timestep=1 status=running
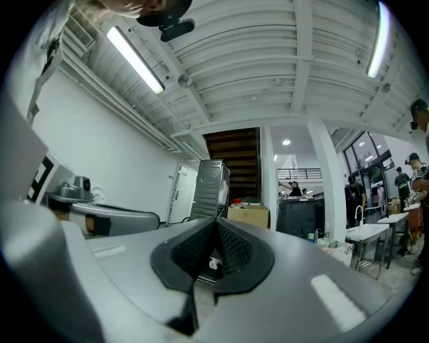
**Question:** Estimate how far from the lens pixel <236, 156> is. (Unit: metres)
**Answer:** About 2.50 m.

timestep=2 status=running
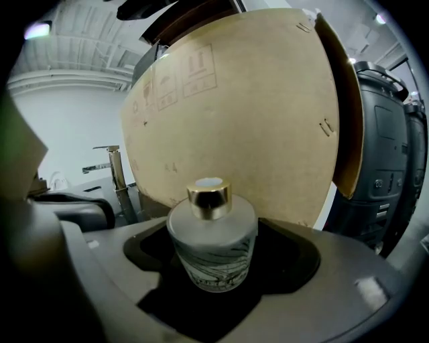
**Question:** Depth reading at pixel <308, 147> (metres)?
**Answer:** About 0.08 m.

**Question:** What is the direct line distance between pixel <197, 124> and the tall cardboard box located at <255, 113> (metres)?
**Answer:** About 0.07 m.

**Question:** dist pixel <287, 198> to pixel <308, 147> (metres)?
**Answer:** About 0.06 m.

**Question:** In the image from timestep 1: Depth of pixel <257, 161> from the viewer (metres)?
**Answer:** About 2.39 m.

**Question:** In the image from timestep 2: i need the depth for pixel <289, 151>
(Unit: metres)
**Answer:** About 0.09 m.

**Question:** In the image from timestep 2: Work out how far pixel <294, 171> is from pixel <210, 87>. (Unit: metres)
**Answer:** About 0.13 m.

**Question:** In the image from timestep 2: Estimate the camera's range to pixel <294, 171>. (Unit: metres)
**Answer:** About 0.09 m.

